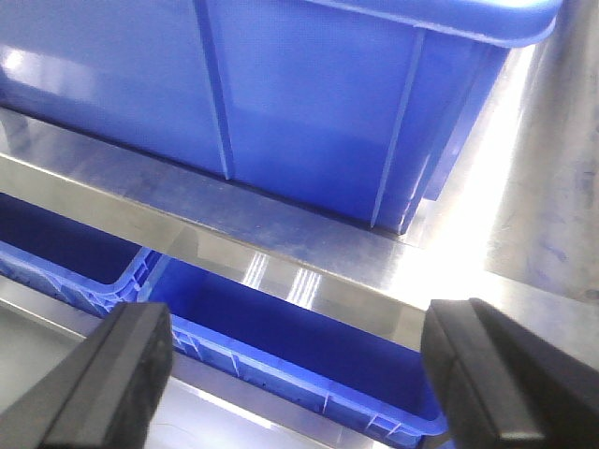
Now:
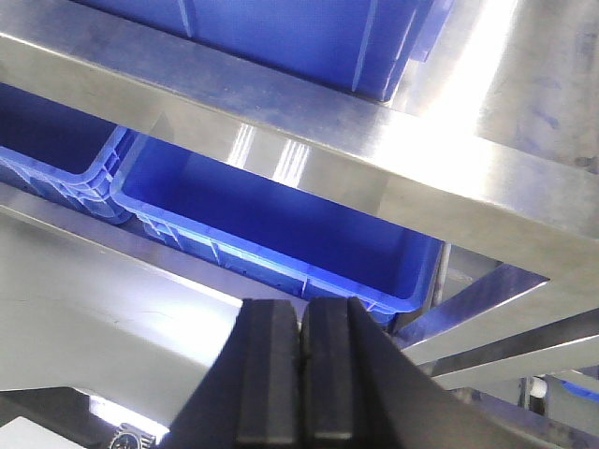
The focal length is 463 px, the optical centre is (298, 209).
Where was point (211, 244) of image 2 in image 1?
[232, 356]
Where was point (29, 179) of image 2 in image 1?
[60, 287]
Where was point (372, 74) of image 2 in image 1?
[388, 214]
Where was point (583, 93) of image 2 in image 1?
[586, 227]
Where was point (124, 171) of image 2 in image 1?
[152, 282]
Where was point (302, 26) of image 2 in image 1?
[326, 175]
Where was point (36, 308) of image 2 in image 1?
hidden
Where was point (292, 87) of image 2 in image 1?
[317, 224]
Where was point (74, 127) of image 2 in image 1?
[107, 237]
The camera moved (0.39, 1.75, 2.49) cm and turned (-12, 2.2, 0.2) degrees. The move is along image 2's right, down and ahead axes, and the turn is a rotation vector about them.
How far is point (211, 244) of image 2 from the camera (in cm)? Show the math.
Match in image 1: (232, 356)
Lens distortion: small
Without the rotation = (232, 356) rotated by (12, -2.2, -0.2) degrees = (217, 255)
Parallax in y = 255 - 244 = 11 px
Pixels from centre = 255 - 209 = 46 px
Depth = (focal length × move down - pixels from centre × move ahead) / parallax = (463 × 1.75 - 46 × 2.49) / 11 = (810.25 - 114.54) / 11 = 695.71 / 11 = 63.2 cm
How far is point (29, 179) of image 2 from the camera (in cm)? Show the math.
Match in image 1: (60, 287)
Lens distortion: small
Without the rotation = (60, 287) rotated by (12, -2.2, -0.2) degrees = (41, 191)
Parallax in x = 41 - 29 = 12 px
Pixels from centre = 41 - 298 = -257 px
Depth = (focal length × move right - pixels from centre × move ahead) / parallax = (463 × 0.39 - (-257) × 2.49) / 12 = (180.57 - (-639.93)) / 12 = 820.5 / 12 = 68.4 cm
